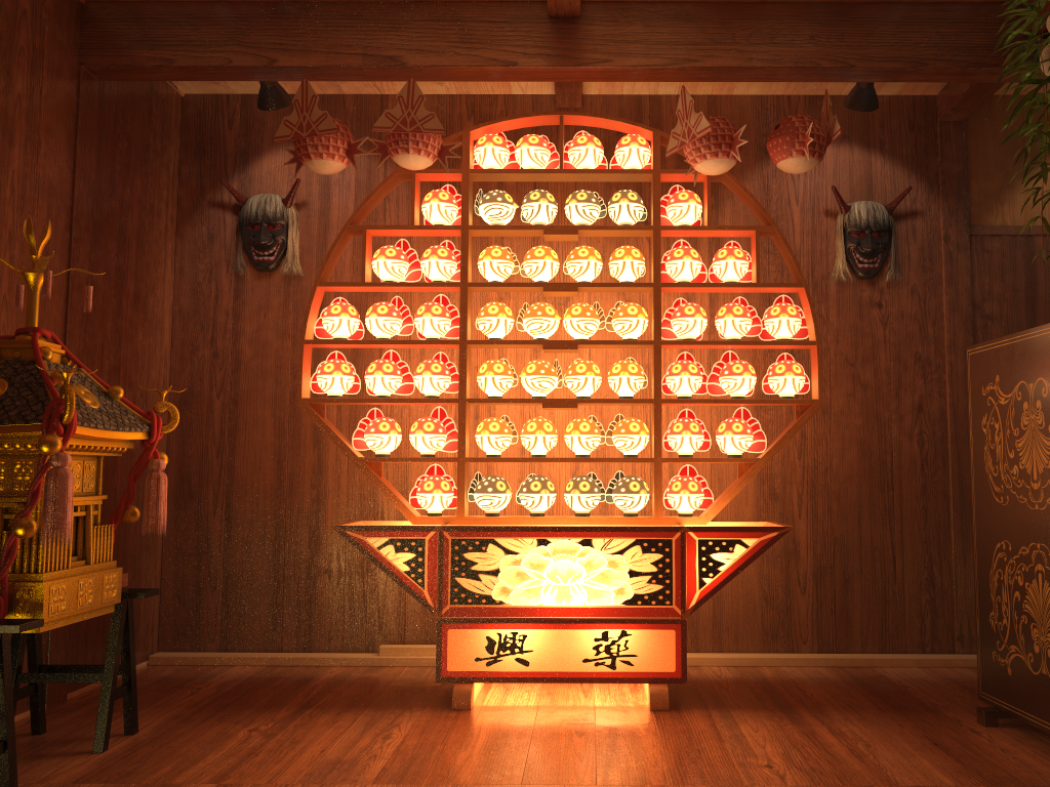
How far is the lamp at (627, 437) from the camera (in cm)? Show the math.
Opposite edges: (610, 422), (645, 446)
Real size ≈ 16.2 cm
Size in pixels = √((645 - 610)² + (446 - 422)²) = 42 px
Focal length ≈ 910 px
Depth = focal length · real size / size in pixels = 910 · 16.2 / 42 = 351.0 cm
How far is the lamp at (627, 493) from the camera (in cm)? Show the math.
Opposite edges: (610, 480), (644, 506)
Real size ≈ 16.2 cm
Size in pixels = √((644 - 610)² + (506 - 480)²) = 43 px
Depth = focal length · real size / size in pixels = 910 · 16.2 / 43 = 342.8 cm
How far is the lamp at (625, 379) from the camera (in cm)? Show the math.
Opposite edges: (611, 389), (642, 367)
Real size ≈ 14.5 cm
Size in pixels = √((642 - 611)² + (389 - 367)²) = 38 px
Depth = focal length · real size / size in pixels = 910 · 14.5 / 38 = 347.2 cm
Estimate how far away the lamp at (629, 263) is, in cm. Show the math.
Opposite edges: (608, 263), (645, 263)
Real size ≈ 14.2 cm
Size in pixels = 645 - 608 = 37 px
Depth = focal length · real size / size in pixels = 910 · 14.2 / 37 = 349.2 cm
